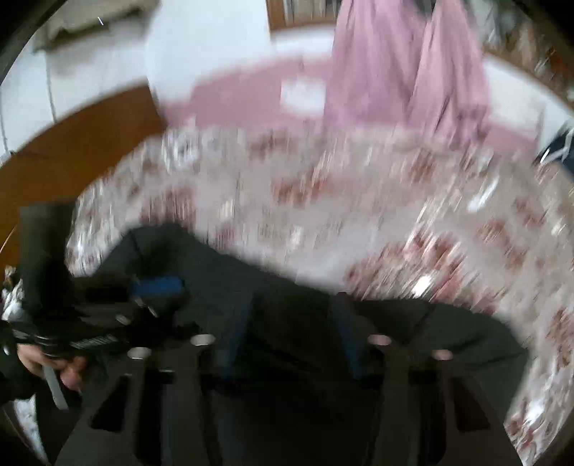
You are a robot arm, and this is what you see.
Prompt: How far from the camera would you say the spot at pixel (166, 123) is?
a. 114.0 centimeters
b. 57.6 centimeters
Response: a

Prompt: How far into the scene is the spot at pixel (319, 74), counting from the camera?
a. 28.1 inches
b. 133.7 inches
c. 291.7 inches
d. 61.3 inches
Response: a

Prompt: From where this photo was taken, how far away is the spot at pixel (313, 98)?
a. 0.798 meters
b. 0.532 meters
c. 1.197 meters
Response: a

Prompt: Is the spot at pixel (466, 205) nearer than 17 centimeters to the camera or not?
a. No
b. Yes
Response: a

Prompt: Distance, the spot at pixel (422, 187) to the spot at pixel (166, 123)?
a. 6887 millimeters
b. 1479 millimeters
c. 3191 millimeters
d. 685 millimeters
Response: b

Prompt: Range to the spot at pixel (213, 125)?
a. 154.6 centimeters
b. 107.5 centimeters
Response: b

